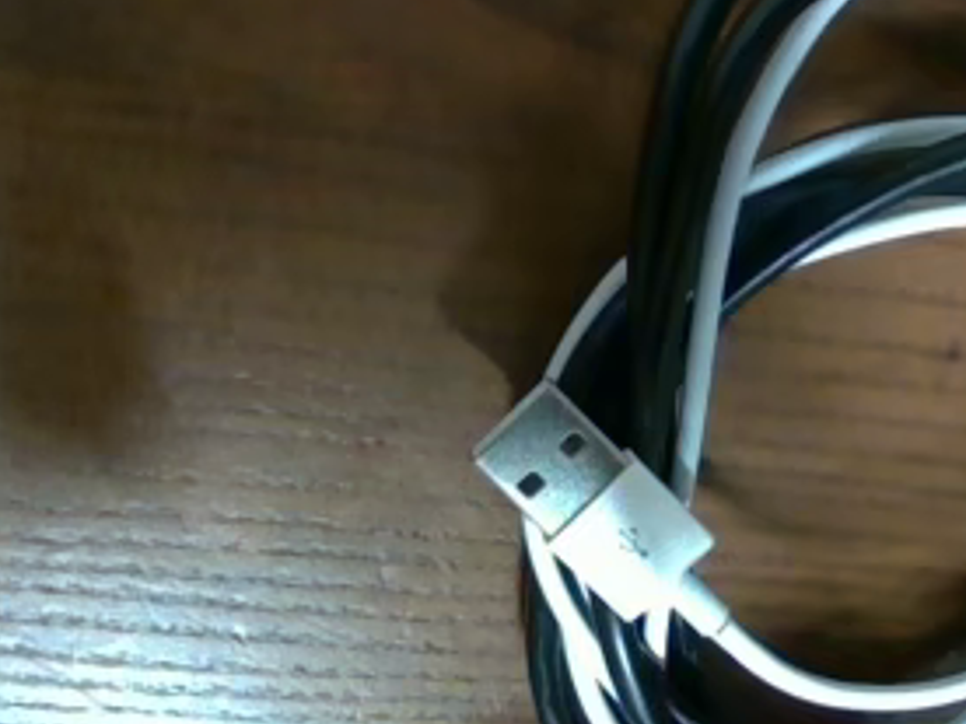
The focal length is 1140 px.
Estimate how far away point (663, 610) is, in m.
0.137
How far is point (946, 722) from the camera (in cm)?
14.7
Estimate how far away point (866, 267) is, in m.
0.148
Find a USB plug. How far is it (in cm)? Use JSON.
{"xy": [624, 536], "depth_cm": 12.2}
